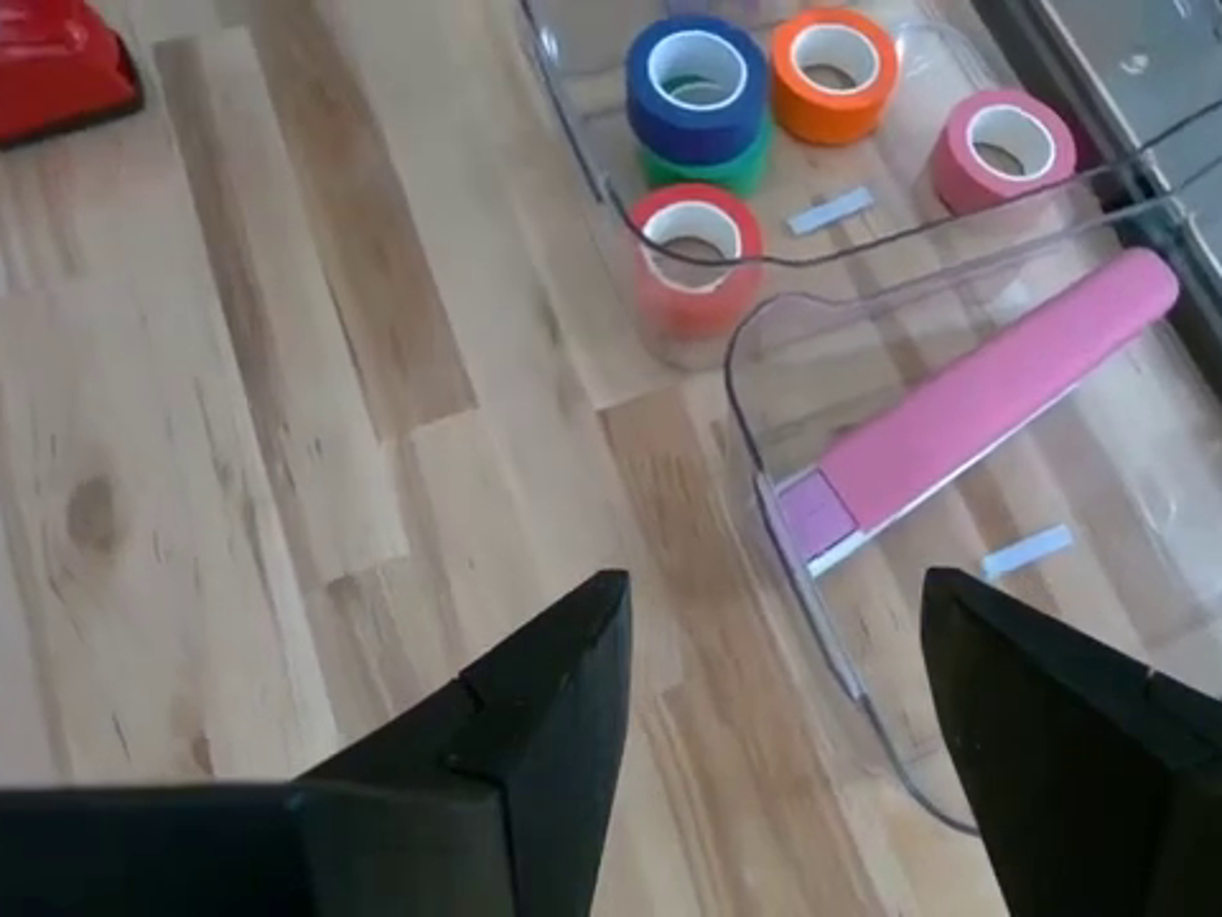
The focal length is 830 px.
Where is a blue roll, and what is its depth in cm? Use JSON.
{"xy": [698, 67], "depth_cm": 36.2}
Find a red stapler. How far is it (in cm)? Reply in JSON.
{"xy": [8, 72], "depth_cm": 33.9}
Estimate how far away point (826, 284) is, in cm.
38.6
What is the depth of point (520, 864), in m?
0.06
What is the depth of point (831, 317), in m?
0.38
